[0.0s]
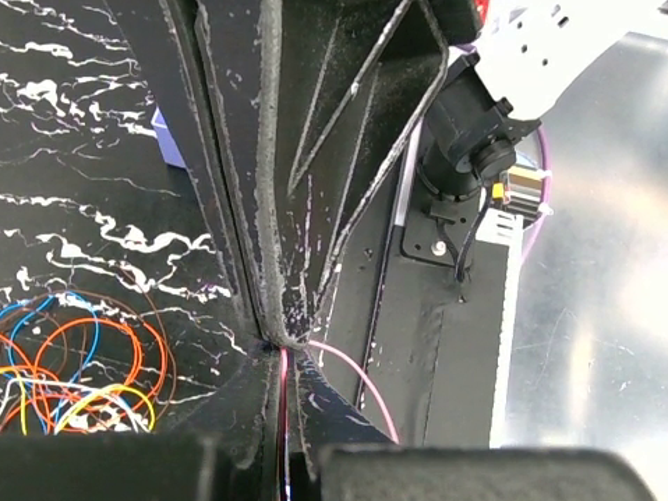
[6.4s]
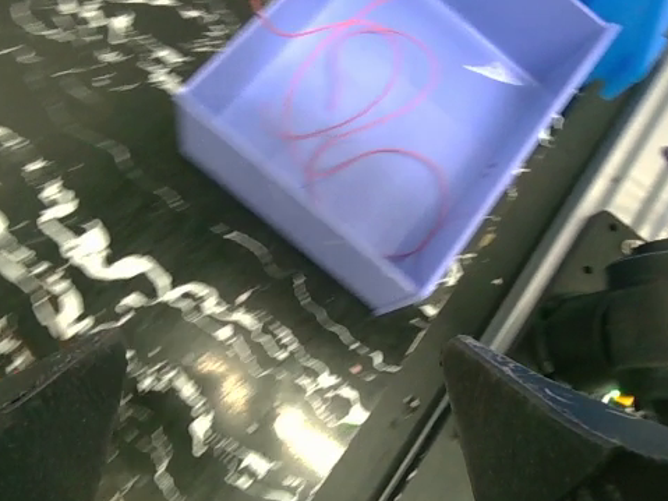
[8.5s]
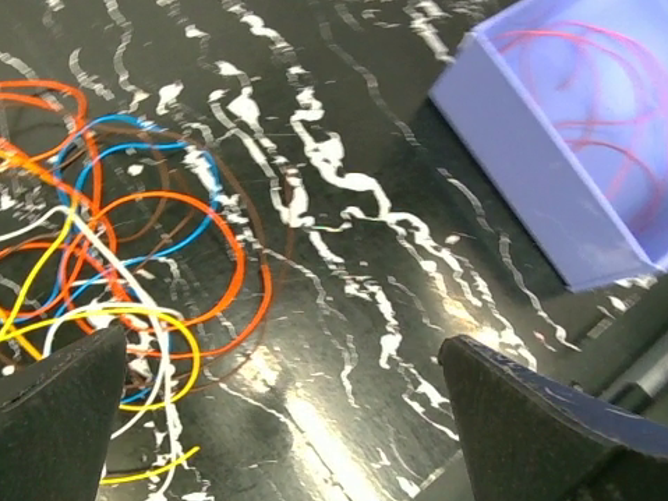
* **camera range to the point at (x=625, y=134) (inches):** 16.1
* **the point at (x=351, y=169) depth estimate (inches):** 14.1
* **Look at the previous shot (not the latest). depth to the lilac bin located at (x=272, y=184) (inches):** 11.6
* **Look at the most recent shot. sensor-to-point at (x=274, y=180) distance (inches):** 13.6
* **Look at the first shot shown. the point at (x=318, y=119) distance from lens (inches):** 4.4
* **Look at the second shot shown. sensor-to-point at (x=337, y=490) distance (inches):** 12.8
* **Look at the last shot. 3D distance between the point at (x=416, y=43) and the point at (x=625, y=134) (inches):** 6.5
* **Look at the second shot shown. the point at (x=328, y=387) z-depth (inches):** 13.2
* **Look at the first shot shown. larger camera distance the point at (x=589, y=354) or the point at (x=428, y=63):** point at (x=589, y=354)
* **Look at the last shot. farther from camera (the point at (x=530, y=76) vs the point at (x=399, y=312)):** point at (x=530, y=76)
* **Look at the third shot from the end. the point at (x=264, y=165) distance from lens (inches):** 4.0
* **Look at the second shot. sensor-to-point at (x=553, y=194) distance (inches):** 16.5
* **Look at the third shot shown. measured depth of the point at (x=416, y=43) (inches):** 15.5
